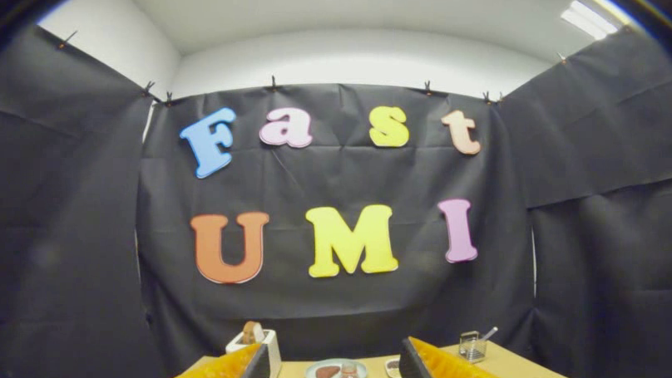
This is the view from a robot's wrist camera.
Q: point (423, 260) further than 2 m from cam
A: no
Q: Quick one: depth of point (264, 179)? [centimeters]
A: 109.3 cm
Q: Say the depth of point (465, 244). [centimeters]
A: 105.0 cm
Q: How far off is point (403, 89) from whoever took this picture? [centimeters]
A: 137.9 cm
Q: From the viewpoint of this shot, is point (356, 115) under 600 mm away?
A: no
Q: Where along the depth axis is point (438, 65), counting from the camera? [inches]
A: 62.1 in
